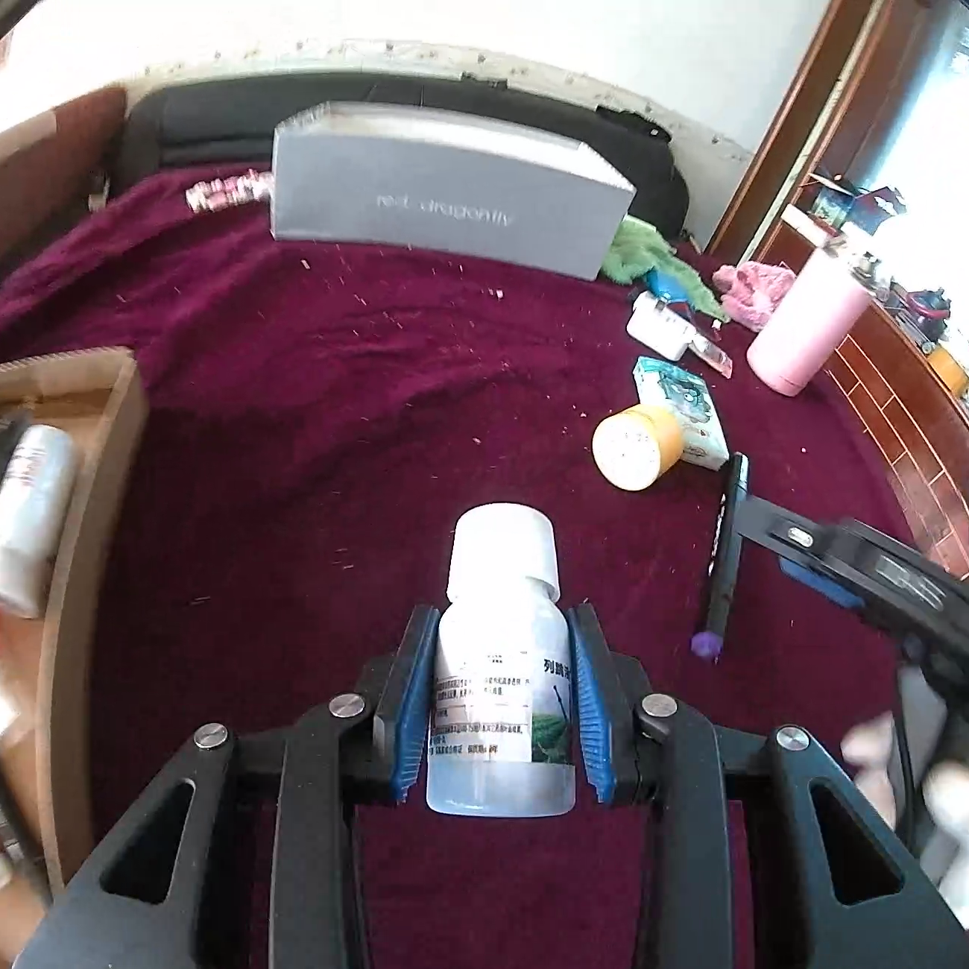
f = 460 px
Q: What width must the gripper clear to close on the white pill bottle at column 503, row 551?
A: 1.2 inches
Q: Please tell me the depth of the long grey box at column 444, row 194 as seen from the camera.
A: 11.3 inches
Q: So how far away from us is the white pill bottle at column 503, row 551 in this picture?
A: 4.5 inches
